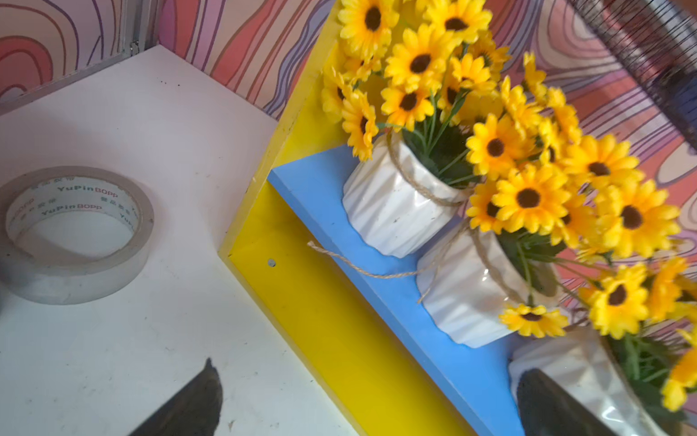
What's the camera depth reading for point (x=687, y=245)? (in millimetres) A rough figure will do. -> Approx. 614 mm
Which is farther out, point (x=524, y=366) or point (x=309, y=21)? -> Point (x=309, y=21)
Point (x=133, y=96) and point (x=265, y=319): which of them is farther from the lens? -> Point (x=133, y=96)
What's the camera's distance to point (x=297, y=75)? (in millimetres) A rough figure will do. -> Approx. 509 mm
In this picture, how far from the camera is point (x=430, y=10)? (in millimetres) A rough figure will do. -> Approx. 161 mm
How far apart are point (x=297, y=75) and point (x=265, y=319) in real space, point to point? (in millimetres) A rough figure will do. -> Approx. 373 mm
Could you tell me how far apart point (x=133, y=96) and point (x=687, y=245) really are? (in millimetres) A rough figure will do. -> Approx. 1058 mm
